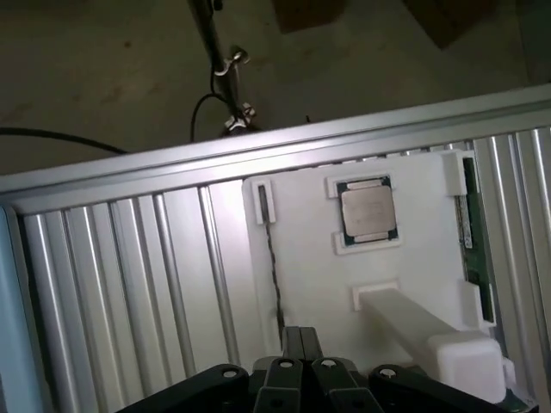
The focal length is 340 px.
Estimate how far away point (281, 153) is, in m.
0.300
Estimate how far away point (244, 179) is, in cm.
29.7
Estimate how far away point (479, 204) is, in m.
0.268
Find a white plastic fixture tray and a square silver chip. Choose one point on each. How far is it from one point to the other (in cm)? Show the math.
White plastic fixture tray: at (318, 275), depth ≈ 28.9 cm
Square silver chip: at (368, 206), depth ≈ 27.7 cm
Gap across the image ≈ 7.1 cm
Depth gap = 28.9 - 27.7 = 1.2 cm
Straight-line distance = sqrt(gap across the image^2 + depth gap^2) = sqrt(7.1^2 + 1.2^2) = 7.2 cm
